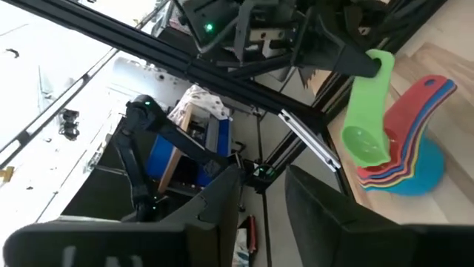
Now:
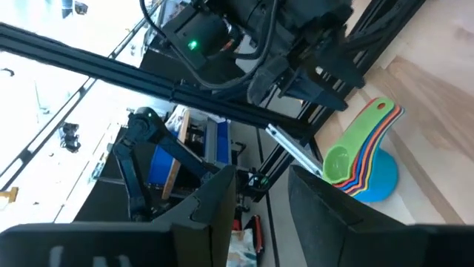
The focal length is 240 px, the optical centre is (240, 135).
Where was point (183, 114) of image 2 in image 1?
[185, 109]
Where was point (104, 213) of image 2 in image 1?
[98, 201]
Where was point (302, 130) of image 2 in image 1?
[316, 118]
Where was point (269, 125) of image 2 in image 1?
[282, 111]
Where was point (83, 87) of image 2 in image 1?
[87, 74]
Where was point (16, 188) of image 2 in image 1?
[12, 168]
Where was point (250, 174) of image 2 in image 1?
[256, 165]
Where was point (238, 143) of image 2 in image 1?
[238, 143]
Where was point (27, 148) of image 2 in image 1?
[26, 130]
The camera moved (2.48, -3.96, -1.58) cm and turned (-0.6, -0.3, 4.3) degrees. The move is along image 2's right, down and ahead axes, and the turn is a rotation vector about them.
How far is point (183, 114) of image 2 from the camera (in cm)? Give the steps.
Match in image 1: (185, 109)
Lens distortion: small
With the camera's turn undone = (185, 109) rotated by (0.6, 0.3, -4.3) degrees = (184, 111)
Disparity in y = 111 - 114 = -3 px, too small to triangulate
Estimated depth: about 271.0 cm
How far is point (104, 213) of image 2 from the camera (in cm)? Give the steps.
Match in image 1: (98, 201)
Lens distortion: small
With the camera's turn undone = (98, 201) rotated by (0.6, 0.3, -4.3) degrees = (105, 208)
Disparity in y = 208 - 213 = -5 px, too small to triangulate
Estimated depth: about 216.3 cm
